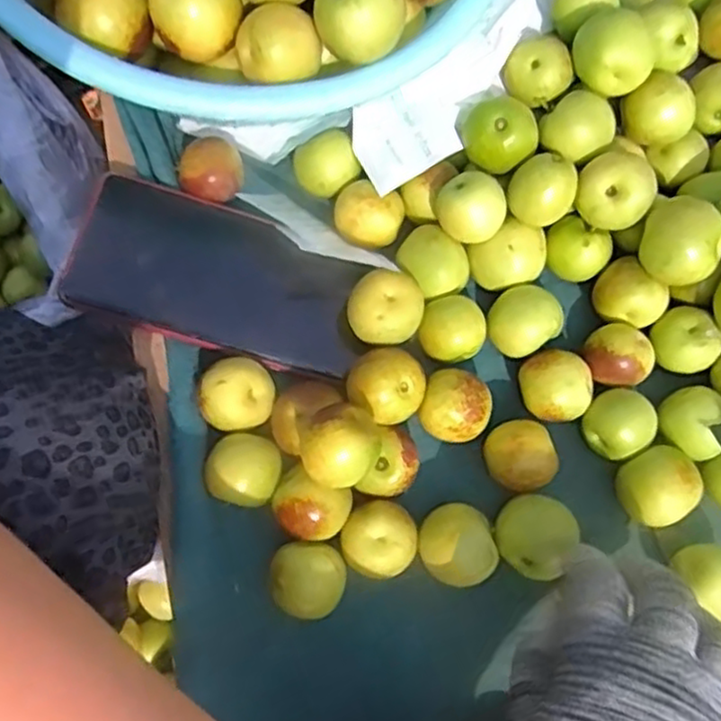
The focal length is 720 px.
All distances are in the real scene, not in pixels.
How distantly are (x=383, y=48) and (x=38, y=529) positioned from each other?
0.24 m

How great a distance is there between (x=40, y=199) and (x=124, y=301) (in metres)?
0.22

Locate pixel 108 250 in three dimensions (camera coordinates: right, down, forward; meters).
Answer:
(-0.129, -0.056, 0.368)

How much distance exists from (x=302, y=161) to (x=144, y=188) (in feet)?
0.28

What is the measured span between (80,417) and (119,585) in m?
0.07

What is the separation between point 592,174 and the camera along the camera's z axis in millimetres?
354

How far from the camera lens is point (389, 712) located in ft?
1.18

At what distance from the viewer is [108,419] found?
300mm

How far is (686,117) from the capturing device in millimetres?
368

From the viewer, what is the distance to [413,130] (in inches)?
14.64

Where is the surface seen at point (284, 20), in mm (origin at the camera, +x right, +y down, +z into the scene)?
(-32, -143, 302)

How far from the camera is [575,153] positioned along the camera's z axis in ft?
1.20

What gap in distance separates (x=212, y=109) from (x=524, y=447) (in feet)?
0.69

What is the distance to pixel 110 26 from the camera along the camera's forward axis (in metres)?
0.31

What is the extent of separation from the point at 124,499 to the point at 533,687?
18.1 cm

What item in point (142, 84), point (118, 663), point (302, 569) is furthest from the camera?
point (302, 569)

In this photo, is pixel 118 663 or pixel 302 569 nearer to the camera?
pixel 118 663

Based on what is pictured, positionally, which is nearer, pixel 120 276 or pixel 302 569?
pixel 302 569

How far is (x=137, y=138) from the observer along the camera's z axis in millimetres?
388

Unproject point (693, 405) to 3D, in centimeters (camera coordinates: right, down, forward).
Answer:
(16.8, 2.2, 36.1)

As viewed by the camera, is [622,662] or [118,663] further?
[622,662]

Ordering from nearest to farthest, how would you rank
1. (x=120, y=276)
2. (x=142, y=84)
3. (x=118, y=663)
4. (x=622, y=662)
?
(x=118, y=663) → (x=622, y=662) → (x=142, y=84) → (x=120, y=276)

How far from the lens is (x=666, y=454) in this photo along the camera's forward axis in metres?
0.35
